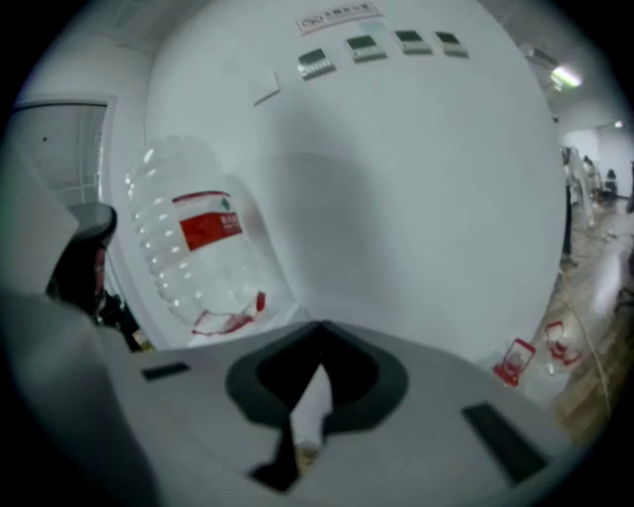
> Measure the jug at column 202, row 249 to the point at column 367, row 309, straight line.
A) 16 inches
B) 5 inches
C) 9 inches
A)
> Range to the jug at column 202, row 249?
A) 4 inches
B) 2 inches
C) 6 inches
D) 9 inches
D)
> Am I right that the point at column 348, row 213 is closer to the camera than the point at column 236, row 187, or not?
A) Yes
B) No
A)
